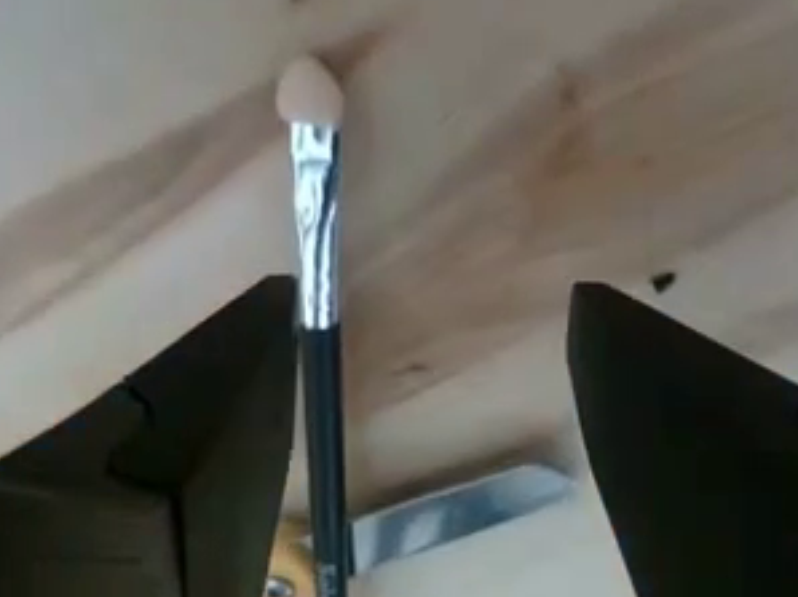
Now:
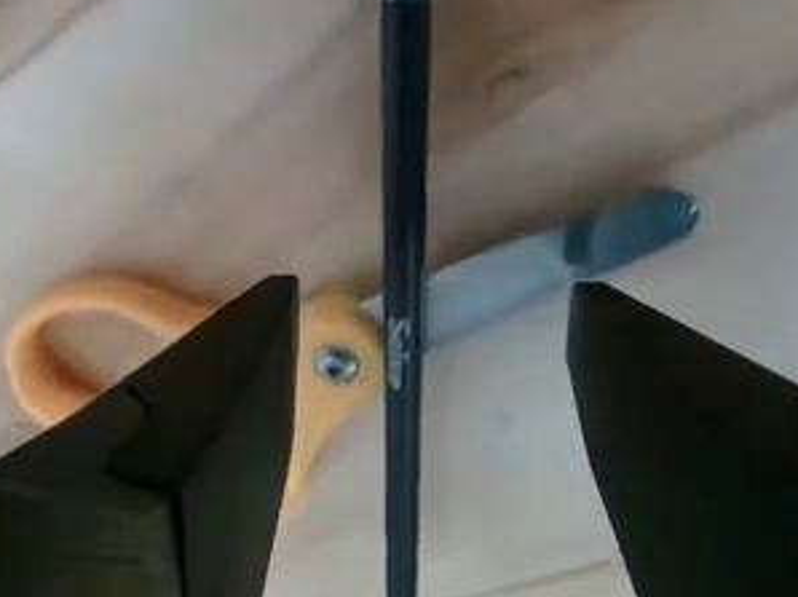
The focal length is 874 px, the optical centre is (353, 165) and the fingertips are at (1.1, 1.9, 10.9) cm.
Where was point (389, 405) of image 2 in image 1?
out of view
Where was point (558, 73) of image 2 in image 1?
[450, 368]
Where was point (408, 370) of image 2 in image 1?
out of view
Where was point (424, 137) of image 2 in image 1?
[340, 412]
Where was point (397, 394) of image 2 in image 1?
out of view
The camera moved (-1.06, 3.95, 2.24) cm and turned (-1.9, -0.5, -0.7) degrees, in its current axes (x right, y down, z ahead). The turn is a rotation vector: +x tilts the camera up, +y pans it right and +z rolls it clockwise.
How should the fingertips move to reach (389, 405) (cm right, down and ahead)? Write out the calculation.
Match in image 1: out of view, so can't triangulate
Depth ~ 13.7 cm
Right of the camera = (x - centre x) * depth / focal length = (389 - 353) * 13.7 / 874 = 0.6 cm
Down from the camera = (y - centre y) * depth / focal length = (405 - 165) * 13.7 / 874 = 3.8 cm
From the fingertips = (right, down, depth) - fingertips = (0.6, 3.8, 13.7) - (1.1, 1.9, 10.9) = (-0.5, 1.9, 2.8) cm
Would closing now pinch that exact spot? no
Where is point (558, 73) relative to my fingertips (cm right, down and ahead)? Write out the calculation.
Match in image 1: (450, 368)
Lens distortion: small
Corrected for the turn = (450, 368) rotated by (1.9, 0.5, 0.7) degrees = (455, 339)
Shift in y = 339 - 73 = 266 px
Pixels from centre = 339 - 165 = 174 px
Depth = (focal length * move down - pixels from centre * move ahead) / shift = (874 * 3.95 - 174 * 2.24) / 266 = (3452.3 - 389.76) / 266 = 3062.54 / 266 = 11.5 cm
Right of the camera = (x - centre x) * depth / focal length = (558 - 353) * 11.5 / 874 = 2.7 cm
Down from the camera = (y - centre y) * depth / focal length = (73 - 165) * 11.5 / 874 = -1.2 cm
From the fingertips = (right, down, depth) - fingertips = (2.7, -1.2, 11.5) - (1.1, 1.9, 10.9) = (1.6, -3.1, 0.6) cm
Would closing now pinch that exact spot? no
